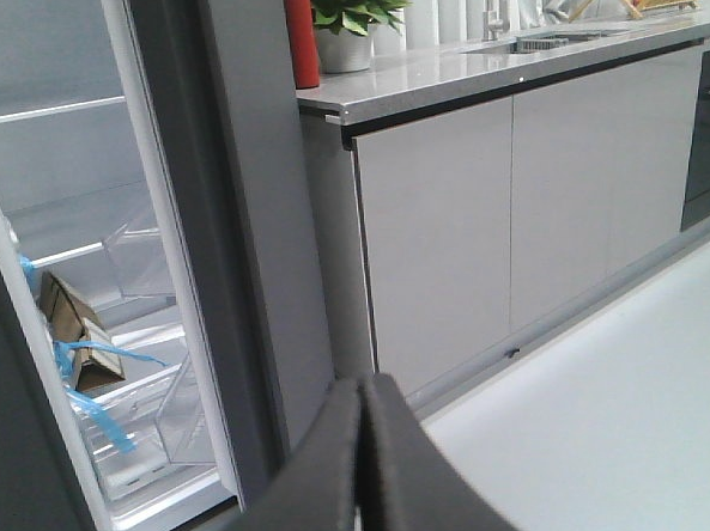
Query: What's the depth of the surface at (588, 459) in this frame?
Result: 121.4 cm
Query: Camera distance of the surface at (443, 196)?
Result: 132.0 cm
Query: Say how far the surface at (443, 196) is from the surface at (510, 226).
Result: 29.4 cm
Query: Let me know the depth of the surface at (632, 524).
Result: 106.6 cm
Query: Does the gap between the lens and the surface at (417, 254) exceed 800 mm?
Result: yes
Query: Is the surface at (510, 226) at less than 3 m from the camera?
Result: yes
